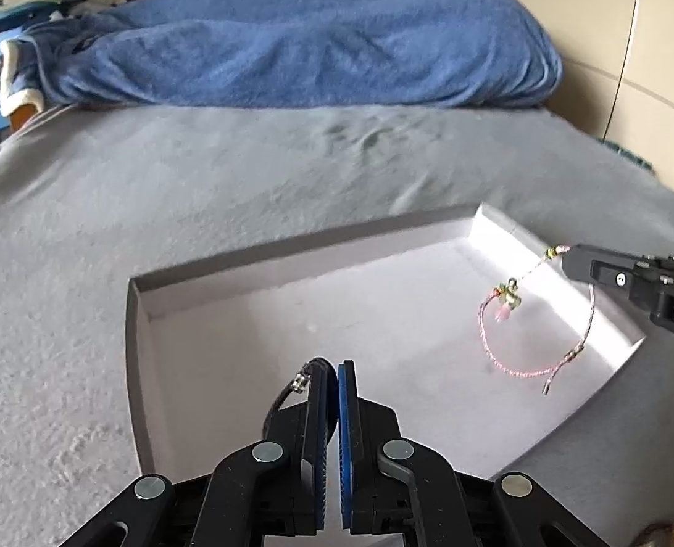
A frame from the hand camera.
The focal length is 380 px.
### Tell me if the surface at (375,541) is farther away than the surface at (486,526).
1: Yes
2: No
1

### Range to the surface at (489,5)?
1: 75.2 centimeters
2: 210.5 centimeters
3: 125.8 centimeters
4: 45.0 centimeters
1

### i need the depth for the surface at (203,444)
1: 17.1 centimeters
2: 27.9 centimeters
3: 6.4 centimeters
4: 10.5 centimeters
1

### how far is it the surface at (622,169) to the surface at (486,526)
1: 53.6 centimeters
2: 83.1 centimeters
2

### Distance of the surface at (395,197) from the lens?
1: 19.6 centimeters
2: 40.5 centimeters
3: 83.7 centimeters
2

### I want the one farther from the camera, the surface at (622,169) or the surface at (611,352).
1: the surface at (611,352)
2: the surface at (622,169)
2

